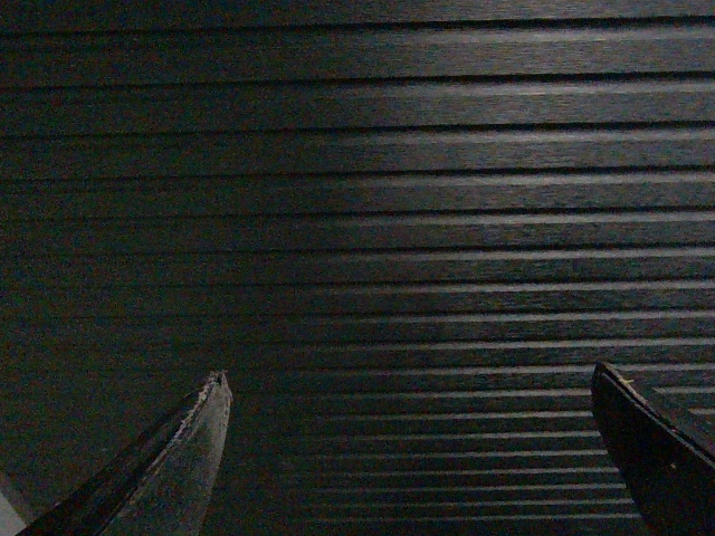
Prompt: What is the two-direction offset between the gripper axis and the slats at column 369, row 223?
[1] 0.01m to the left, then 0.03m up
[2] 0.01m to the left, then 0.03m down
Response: [2] 0.01m to the left, then 0.03m down

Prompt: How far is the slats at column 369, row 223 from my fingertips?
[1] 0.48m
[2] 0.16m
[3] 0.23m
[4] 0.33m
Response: [2] 0.16m

